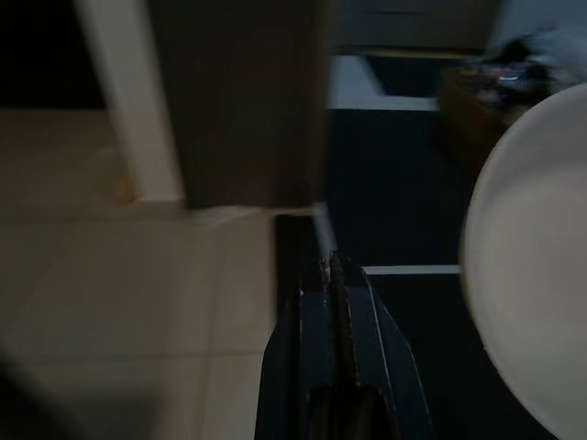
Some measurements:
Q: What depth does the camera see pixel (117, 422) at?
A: ~84.4 cm
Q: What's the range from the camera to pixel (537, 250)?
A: ~16.7 cm
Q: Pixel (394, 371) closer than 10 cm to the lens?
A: yes
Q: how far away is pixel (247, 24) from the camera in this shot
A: ~91.5 cm
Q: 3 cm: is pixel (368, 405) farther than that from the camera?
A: yes
